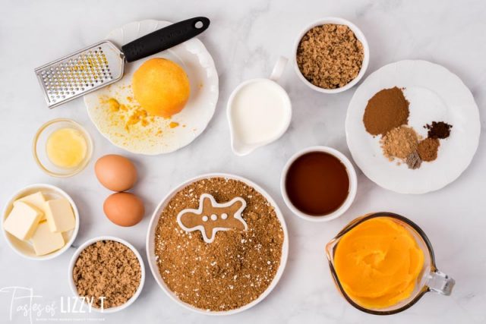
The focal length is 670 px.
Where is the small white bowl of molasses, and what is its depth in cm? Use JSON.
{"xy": [318, 184], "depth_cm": 89.1}
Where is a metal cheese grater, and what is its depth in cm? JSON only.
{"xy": [108, 62], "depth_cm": 91.6}
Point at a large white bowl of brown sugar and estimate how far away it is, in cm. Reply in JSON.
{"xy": [218, 243], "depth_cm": 90.6}
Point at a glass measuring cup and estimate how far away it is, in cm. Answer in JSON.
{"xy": [423, 279], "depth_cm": 84.4}
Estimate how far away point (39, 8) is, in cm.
94.9
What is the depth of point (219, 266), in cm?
90.7
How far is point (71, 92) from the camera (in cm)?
91.9
